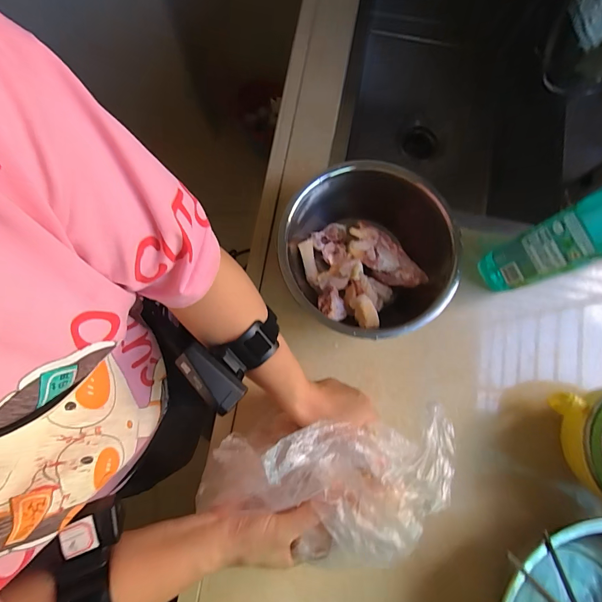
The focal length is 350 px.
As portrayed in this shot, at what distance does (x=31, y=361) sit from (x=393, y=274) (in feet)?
1.249

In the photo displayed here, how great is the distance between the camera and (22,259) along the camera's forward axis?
0.594 ft

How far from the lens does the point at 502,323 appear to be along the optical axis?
1.348 meters

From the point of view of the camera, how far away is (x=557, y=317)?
1.191 m

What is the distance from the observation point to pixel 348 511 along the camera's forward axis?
1.002 feet

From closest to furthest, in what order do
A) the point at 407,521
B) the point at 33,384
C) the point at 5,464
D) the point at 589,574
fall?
the point at 33,384 → the point at 5,464 → the point at 407,521 → the point at 589,574

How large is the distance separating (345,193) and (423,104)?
0.577m

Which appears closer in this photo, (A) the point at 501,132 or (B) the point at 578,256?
(B) the point at 578,256

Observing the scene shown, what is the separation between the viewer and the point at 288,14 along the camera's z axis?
1.019 meters

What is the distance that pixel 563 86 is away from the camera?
0.381m

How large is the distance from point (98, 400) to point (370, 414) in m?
0.270

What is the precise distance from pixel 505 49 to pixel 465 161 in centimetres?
23.1

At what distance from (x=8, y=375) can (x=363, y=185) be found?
15.92 inches

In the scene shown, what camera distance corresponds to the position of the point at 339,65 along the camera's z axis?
1.742ft

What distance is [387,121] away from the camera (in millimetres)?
906

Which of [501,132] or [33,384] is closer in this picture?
[33,384]

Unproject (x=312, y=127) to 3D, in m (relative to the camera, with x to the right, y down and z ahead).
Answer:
(0.017, -0.262, 0.528)

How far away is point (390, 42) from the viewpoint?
817 mm

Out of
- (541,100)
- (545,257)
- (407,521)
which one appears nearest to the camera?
(407,521)

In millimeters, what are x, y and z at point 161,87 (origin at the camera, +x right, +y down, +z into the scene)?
(-532, -810, 1334)

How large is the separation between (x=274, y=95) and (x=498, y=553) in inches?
53.87

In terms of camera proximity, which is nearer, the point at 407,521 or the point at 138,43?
the point at 407,521

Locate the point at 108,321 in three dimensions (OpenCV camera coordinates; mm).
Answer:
(-141, 15, 256)
